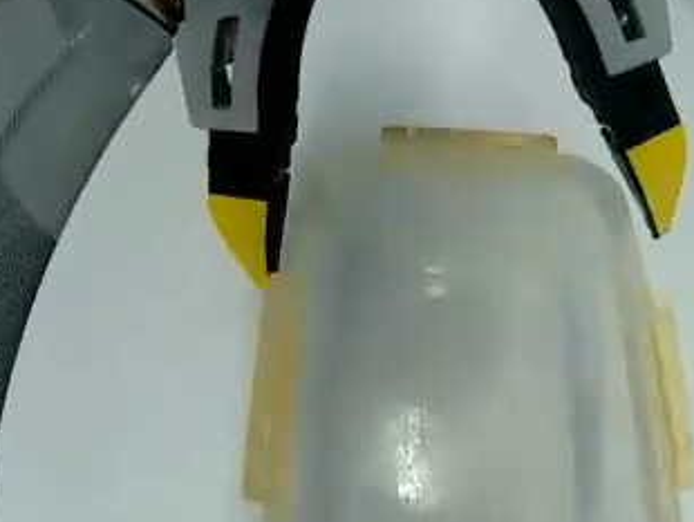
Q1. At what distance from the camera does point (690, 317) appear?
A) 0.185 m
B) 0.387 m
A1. A

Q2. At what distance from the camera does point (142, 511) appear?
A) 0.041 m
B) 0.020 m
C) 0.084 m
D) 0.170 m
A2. D

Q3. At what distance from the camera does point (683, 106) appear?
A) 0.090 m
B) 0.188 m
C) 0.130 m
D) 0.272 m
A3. D

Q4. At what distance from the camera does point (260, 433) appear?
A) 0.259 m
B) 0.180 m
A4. B

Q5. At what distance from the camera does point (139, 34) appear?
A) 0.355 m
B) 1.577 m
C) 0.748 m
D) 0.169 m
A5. A

